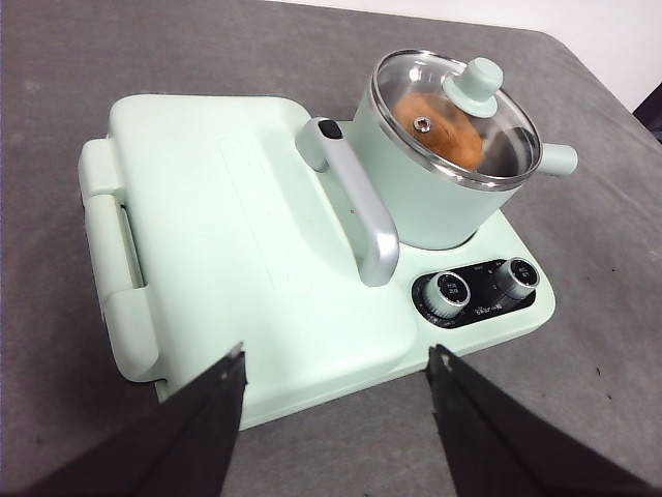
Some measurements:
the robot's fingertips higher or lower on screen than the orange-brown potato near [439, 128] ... Lower
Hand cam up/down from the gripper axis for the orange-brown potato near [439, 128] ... Up
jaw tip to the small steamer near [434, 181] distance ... 25.6 cm
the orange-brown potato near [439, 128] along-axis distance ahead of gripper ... 28.3 cm
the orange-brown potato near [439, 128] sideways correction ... Right: 7.9 cm
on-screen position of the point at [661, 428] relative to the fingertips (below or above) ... Below
